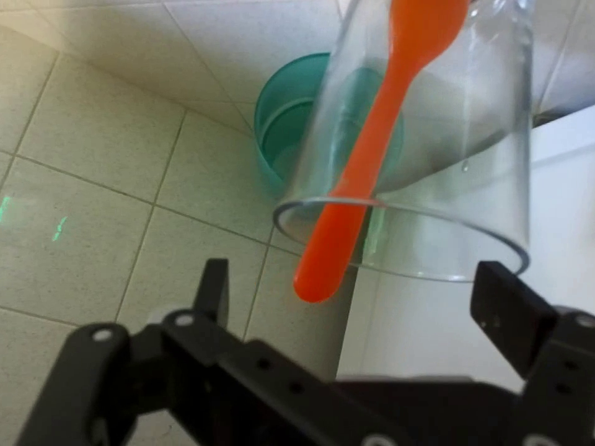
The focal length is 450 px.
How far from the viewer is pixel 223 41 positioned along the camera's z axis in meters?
0.294

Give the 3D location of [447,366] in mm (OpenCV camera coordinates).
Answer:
(89, 86, 280)

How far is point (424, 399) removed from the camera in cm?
9.2

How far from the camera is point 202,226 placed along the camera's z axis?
0.387m

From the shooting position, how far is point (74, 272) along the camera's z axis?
0.331 metres

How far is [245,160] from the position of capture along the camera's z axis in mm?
416

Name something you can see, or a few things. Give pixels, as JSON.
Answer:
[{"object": "clear glass", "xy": [489, 142]}, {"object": "orange spoon-like utensil", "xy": [368, 152]}]

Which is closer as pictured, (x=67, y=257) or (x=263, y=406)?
(x=263, y=406)

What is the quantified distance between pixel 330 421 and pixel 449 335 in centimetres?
23.5

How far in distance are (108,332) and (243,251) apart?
0.300 m

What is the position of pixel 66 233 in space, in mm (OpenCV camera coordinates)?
(-174, 8, 331)

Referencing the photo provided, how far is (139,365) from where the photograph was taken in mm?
108

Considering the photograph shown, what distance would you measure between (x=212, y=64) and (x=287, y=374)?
0.281 meters

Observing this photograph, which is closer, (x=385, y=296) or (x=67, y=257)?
(x=67, y=257)

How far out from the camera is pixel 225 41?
294 mm

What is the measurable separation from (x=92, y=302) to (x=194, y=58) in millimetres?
197

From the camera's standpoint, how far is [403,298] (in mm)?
342
